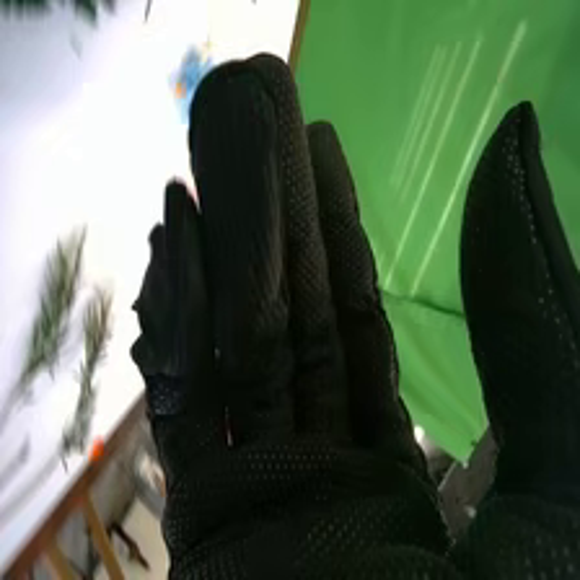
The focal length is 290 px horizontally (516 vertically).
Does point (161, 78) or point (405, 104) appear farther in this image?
point (405, 104)

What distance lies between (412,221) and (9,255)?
1358 mm

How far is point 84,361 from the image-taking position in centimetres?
21.3

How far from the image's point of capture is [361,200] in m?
1.345

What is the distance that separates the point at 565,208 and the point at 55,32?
157.8cm

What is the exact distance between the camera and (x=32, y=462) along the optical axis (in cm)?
19.5

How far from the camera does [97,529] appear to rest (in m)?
0.960

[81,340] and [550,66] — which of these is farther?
[550,66]

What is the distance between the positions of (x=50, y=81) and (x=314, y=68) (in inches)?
48.72

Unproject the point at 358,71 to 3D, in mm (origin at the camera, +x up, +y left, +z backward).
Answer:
(511, -275, -1218)

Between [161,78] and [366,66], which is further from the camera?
[366,66]

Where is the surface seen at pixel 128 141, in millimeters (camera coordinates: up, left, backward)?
(56, 112, -198)

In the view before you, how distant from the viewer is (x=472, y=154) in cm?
119.7

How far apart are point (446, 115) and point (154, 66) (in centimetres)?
125.9

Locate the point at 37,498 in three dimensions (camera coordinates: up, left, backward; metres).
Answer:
(-0.085, 0.183, -0.208)

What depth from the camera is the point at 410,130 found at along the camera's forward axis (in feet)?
4.026

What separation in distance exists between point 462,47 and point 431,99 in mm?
143

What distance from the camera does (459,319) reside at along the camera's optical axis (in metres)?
1.368

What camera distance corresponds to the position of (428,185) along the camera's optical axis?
126.2 cm

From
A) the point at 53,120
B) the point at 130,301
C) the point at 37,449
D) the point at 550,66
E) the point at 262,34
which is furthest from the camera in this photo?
the point at 550,66

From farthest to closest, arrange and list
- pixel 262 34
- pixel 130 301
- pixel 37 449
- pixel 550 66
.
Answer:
pixel 550 66, pixel 262 34, pixel 130 301, pixel 37 449

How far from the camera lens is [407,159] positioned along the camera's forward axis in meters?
1.256

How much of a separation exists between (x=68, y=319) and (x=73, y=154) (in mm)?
65
